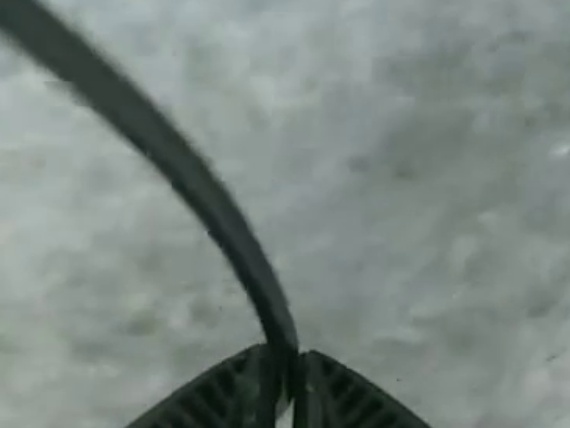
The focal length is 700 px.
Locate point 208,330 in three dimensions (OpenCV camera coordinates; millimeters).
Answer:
(-19, 29, 175)

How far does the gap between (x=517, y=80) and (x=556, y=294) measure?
0.180 ft

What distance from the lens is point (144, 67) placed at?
6.32 inches

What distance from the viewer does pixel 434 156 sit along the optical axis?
16.6 cm

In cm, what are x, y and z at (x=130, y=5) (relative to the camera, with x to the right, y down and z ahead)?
(-3.3, -4.5, 15.8)

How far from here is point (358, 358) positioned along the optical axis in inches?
6.98

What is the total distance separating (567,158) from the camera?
0.545 feet

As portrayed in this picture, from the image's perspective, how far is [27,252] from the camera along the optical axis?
17.0cm

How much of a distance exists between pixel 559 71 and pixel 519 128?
16mm

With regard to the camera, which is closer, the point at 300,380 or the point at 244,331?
the point at 300,380

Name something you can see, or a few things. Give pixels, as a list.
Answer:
- cord (133, 116)

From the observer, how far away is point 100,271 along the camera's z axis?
0.561ft

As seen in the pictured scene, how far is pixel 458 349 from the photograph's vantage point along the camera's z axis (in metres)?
0.177

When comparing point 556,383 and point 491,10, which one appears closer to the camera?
point 491,10

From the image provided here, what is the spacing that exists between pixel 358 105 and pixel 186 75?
0.039 metres

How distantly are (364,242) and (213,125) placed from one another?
45 millimetres

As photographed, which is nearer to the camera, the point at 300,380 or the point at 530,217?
the point at 300,380

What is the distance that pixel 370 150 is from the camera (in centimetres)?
16.5
